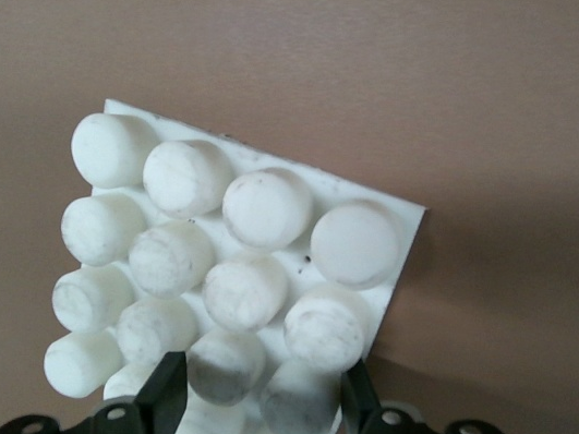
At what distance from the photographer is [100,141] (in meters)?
0.15

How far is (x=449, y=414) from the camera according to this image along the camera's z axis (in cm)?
15.1

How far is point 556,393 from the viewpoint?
13.7 centimetres

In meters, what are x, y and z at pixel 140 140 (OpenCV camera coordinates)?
(-0.054, -0.028, 0.154)

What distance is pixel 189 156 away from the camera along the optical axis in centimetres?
14.1

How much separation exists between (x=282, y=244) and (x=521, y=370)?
9.1cm

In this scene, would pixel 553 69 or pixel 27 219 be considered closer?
pixel 553 69

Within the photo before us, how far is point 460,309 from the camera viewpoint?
0.467 feet

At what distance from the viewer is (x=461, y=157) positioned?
13.4 cm

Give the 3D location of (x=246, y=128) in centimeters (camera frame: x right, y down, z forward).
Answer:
(-1.6, -3.3, 15.6)

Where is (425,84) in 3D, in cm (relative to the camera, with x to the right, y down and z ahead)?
(4.3, -4.2, 13.3)

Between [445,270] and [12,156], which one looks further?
[12,156]

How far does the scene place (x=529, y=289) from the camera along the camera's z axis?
13.5cm

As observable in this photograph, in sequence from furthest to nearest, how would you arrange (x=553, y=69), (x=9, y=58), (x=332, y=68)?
1. (x=9, y=58)
2. (x=332, y=68)
3. (x=553, y=69)

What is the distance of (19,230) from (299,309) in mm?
150

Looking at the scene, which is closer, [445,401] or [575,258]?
[575,258]

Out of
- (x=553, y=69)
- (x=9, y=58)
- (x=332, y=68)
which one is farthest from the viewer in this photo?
(x=9, y=58)

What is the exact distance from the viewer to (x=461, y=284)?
0.14 meters

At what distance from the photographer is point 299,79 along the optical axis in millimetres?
146

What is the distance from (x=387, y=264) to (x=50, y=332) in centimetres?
17.4

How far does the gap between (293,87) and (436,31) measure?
0.05 m

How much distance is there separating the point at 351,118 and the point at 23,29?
147 millimetres
